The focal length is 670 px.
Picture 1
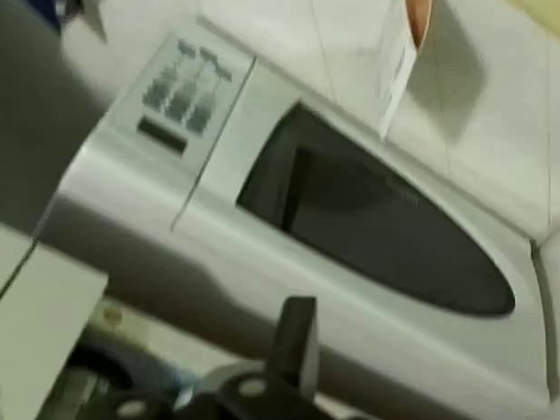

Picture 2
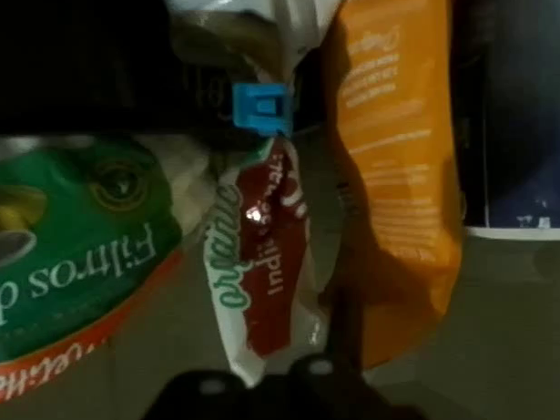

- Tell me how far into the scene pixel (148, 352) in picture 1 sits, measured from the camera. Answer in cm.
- That's 40.9 centimetres.
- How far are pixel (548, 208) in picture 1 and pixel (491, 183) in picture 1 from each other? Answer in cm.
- Best guess: 7.5 centimetres.
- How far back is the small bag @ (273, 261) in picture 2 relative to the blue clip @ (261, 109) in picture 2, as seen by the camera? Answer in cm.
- The small bag @ (273, 261) in picture 2 sits 3.8 centimetres further back.
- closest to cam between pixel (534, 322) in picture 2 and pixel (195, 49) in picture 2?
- That would be pixel (195, 49) in picture 2.
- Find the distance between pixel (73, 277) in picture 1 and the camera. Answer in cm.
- 40.9 centimetres or so.
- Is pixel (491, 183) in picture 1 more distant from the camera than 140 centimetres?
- No.
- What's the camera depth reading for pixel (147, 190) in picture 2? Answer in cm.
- Somewhere near 19.3 centimetres.
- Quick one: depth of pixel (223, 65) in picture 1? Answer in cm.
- Depth: 60.6 centimetres.
